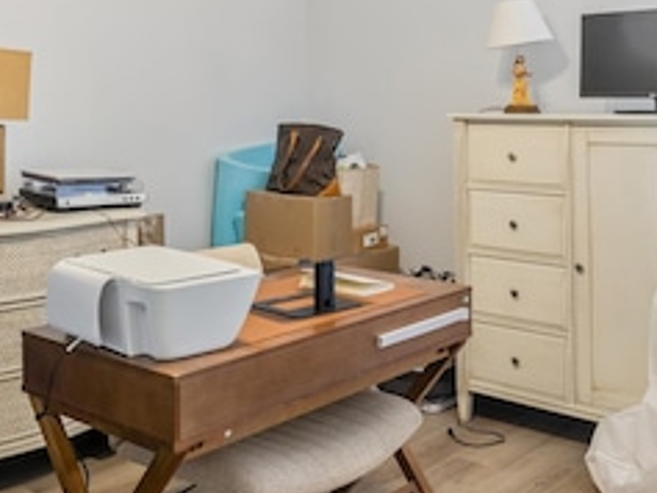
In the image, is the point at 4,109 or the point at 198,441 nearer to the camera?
the point at 198,441

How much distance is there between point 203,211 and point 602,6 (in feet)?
6.41

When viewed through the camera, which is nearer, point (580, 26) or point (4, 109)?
point (4, 109)

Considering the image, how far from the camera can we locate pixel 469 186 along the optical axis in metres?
3.65

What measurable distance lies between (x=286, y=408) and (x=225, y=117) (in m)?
2.51

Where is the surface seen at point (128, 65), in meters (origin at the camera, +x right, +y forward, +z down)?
(-0.87, 3.74, -0.79)

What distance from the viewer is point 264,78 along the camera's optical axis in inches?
174

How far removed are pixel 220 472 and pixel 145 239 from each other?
56.8 inches

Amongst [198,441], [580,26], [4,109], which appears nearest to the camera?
[198,441]

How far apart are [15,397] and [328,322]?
134 centimetres

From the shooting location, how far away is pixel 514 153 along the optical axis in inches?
139

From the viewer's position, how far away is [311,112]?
4.67m

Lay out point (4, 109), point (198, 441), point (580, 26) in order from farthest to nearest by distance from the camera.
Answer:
1. point (580, 26)
2. point (4, 109)
3. point (198, 441)

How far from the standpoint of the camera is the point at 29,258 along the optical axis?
2.86 m

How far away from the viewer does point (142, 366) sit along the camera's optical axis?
1.73 metres

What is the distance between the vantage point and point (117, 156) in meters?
3.74

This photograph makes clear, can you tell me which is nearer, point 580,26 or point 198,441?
point 198,441

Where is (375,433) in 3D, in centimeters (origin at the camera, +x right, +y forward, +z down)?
(10, 225, 44)

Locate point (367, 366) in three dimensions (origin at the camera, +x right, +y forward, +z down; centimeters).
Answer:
(8, 216, 27)

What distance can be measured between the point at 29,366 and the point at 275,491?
0.60 m

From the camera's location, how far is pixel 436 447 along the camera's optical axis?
11.6ft

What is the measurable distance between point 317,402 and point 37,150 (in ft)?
6.35

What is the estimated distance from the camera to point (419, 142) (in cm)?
430
